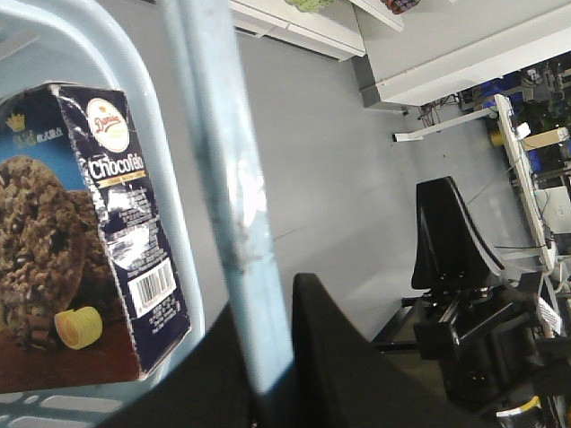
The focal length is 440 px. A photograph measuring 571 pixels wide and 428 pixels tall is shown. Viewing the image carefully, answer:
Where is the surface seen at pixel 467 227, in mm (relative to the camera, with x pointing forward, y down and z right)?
(296, 9, 119)

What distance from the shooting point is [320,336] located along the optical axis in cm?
8.3

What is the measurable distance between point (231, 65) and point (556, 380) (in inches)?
11.30

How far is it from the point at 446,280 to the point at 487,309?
1.21 inches

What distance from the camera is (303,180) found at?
78.58 inches

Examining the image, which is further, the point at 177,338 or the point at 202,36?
the point at 177,338

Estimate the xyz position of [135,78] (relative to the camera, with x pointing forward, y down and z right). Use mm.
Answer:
(202, -63, -69)

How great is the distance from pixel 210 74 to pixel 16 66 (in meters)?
0.168

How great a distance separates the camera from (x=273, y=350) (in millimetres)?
79

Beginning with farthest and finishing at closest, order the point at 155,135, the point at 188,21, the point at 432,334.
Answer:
the point at 432,334, the point at 155,135, the point at 188,21

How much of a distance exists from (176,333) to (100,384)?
1.45 inches

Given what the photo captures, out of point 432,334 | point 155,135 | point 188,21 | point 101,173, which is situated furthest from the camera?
point 432,334

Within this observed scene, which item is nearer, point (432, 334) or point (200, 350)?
point (200, 350)

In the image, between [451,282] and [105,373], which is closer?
[105,373]

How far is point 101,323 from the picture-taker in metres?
0.175

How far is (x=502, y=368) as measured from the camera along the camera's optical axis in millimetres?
274

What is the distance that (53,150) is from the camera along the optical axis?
0.162 meters

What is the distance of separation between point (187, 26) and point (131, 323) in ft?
0.447

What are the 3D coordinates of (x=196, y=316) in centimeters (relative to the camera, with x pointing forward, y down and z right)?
(22.5, 5.1, -4.5)

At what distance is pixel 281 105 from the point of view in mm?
1961

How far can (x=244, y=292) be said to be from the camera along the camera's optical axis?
0.077m

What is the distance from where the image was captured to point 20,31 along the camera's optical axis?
0.176 metres

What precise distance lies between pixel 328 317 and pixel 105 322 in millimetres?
118
